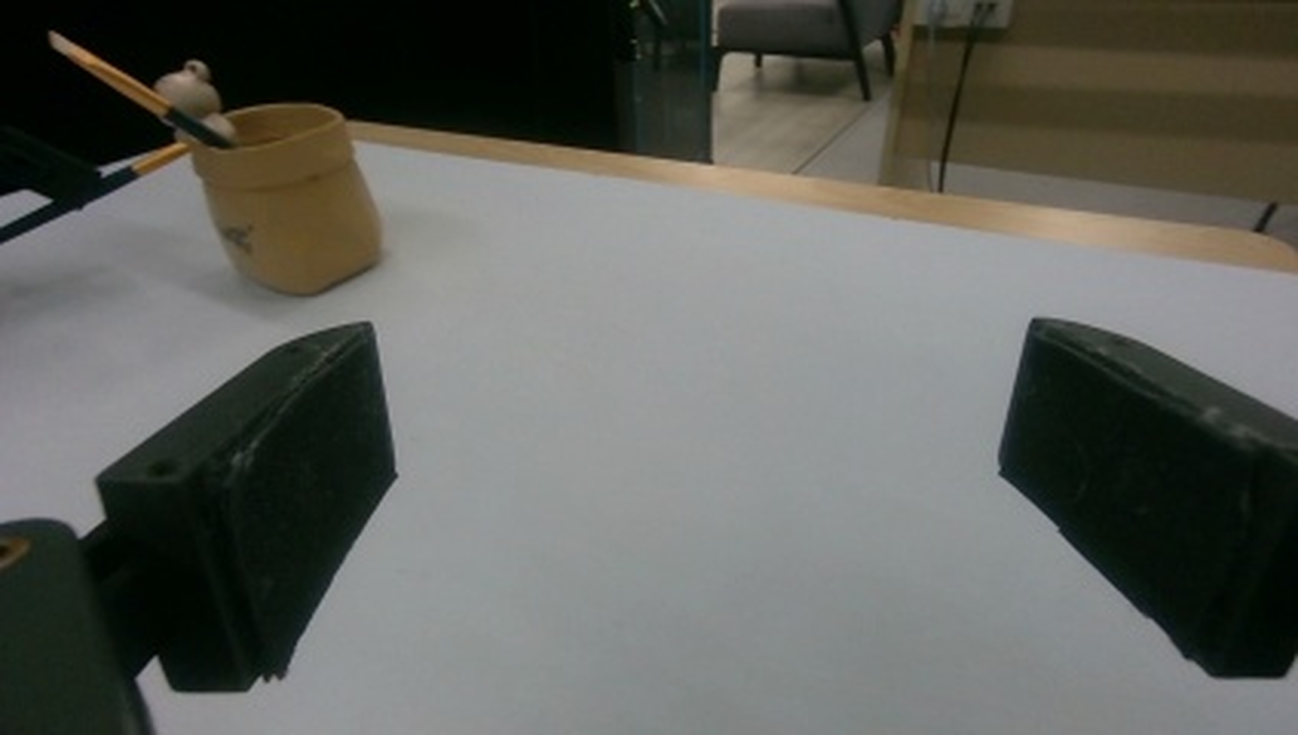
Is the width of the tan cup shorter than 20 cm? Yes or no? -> Yes.
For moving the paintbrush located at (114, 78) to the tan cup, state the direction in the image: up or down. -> down
